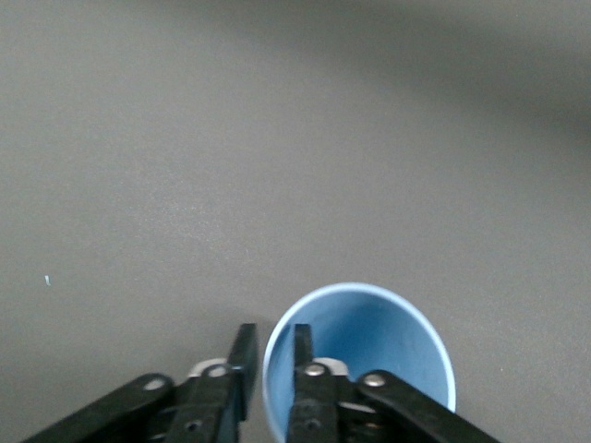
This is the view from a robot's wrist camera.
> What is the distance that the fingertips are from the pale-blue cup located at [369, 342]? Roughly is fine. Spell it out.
Fifty-nine millimetres
